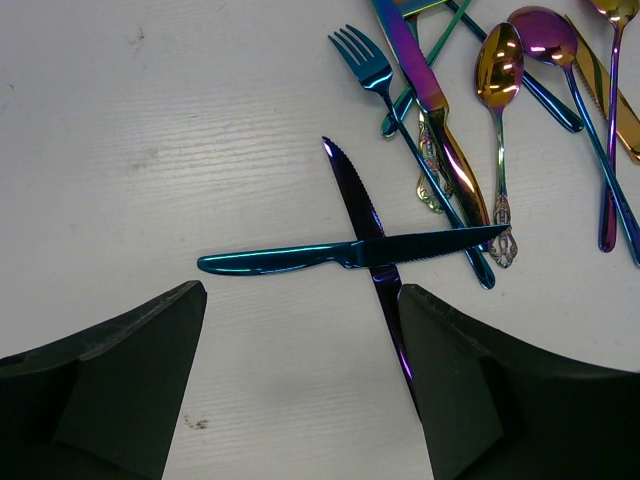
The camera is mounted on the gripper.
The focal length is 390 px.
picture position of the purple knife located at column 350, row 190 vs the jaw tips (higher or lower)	higher
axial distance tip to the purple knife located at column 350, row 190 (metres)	0.121
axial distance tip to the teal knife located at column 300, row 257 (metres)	0.084
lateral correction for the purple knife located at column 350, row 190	right
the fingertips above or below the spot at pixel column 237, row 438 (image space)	above
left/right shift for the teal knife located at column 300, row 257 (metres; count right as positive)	-0.006
